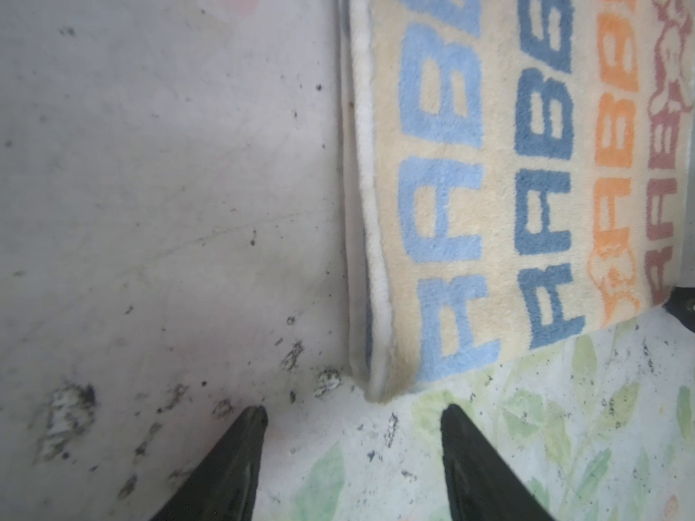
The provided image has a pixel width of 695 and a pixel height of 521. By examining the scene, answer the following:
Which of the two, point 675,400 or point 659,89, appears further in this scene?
point 675,400

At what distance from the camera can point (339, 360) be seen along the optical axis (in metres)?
0.111

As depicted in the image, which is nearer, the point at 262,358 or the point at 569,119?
the point at 262,358

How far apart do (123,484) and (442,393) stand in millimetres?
112

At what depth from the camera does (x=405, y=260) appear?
0.104 meters

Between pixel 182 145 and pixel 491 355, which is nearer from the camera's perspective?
pixel 182 145

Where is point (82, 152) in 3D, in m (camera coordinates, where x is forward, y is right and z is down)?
(0.076, -0.065, -0.025)

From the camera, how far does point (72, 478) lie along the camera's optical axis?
0.081 metres

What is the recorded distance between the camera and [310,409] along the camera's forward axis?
0.355 ft

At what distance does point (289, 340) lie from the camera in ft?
0.337

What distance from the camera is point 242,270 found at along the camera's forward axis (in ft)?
0.310

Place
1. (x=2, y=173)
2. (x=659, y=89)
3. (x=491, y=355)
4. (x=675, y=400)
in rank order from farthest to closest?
(x=675, y=400)
(x=659, y=89)
(x=491, y=355)
(x=2, y=173)

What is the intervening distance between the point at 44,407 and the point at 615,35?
0.273 m

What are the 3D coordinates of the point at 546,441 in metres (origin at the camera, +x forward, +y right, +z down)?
(0.171, 0.109, 0.093)

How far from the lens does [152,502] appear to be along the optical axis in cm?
9.0

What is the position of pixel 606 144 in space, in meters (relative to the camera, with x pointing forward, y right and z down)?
(0.161, 0.139, -0.058)

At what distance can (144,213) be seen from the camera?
8.3 cm

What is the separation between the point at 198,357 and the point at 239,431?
23 mm

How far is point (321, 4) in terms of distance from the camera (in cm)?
9.6

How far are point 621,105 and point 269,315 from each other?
212mm

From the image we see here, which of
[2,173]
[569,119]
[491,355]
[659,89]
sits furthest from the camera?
[659,89]

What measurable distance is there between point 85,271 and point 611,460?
29.9 centimetres
